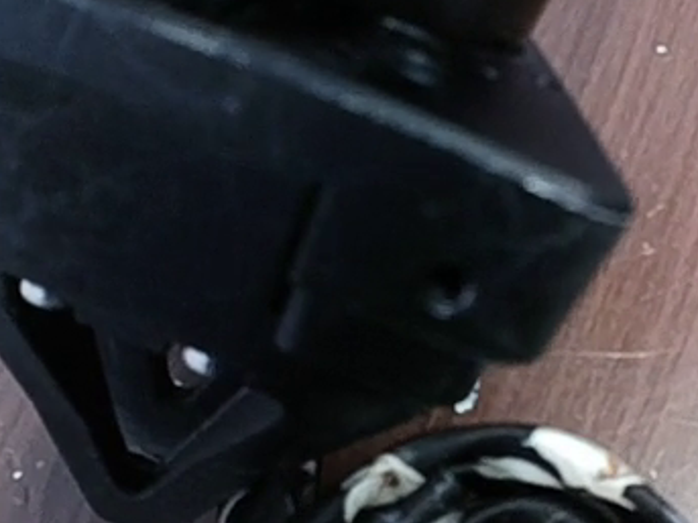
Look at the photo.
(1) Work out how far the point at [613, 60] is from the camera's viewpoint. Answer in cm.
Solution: Measured from the camera, the point at [613, 60] is 16.0 cm away.
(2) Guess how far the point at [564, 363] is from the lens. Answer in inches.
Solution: The depth of the point at [564, 363] is 5.3 in.
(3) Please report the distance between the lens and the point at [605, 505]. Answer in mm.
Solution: The point at [605, 505] has a depth from the camera of 81 mm.
